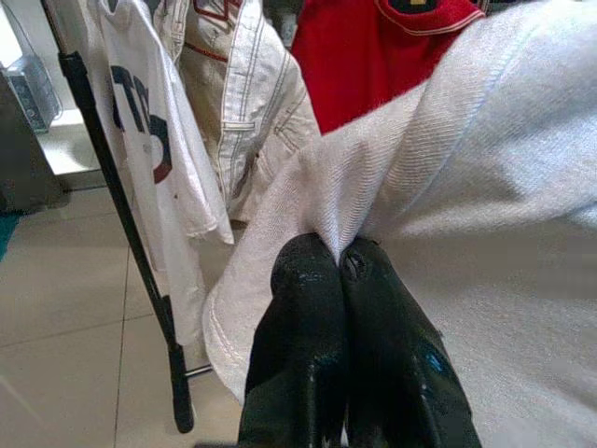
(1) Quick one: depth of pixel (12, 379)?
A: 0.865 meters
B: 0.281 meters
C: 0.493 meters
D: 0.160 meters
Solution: A
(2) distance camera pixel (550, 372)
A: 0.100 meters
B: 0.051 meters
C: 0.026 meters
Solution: A
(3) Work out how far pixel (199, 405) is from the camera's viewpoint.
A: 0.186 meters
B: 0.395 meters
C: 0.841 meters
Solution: C
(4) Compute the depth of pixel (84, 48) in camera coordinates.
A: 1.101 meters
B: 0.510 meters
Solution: B
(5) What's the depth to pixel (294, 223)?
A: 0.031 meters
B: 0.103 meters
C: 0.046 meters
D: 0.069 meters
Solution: B
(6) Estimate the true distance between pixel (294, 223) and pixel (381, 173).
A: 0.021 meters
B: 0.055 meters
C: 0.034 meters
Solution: C
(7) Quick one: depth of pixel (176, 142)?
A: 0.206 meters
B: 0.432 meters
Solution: B
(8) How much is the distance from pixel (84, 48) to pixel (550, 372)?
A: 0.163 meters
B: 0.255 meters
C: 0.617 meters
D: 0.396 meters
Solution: C
